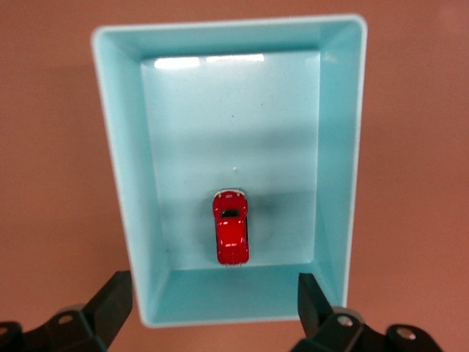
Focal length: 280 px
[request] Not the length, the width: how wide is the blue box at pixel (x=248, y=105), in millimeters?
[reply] Looks like 241 millimeters.
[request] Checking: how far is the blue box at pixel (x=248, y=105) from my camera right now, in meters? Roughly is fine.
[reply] Roughly 0.36 meters.
